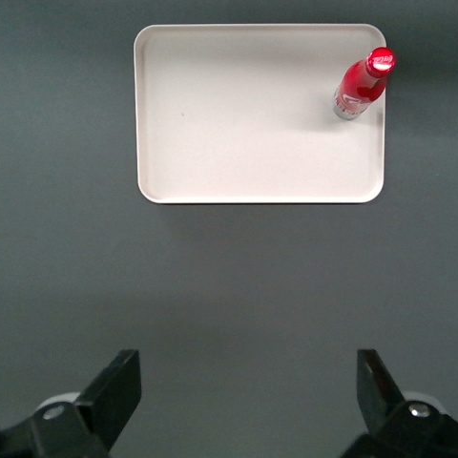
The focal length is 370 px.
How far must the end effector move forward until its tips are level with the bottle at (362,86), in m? Around 0.300 meters to go.
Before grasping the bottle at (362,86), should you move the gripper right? Yes
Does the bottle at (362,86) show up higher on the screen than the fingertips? Yes.
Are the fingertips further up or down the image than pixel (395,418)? In the image, the fingertips appear further up.
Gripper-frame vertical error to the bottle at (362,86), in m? Go 0.184 meters up.
